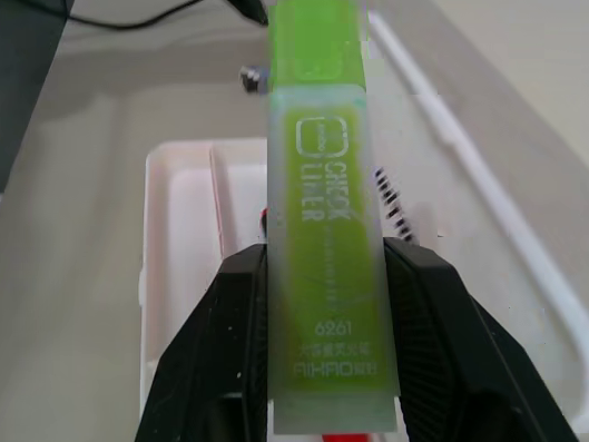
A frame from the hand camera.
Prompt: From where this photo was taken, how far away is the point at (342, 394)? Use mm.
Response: Approximately 78 millimetres.

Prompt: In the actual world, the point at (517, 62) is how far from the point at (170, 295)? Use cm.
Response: They're about 39.9 centimetres apart.

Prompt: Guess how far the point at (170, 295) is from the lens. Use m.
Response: About 0.208 metres from the camera.

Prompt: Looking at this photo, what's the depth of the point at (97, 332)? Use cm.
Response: Somewhere near 20.2 centimetres.

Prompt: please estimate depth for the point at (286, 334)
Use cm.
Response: I'd say 8.2 centimetres.

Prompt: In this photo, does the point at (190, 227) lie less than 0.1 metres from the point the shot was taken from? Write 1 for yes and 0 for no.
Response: 0

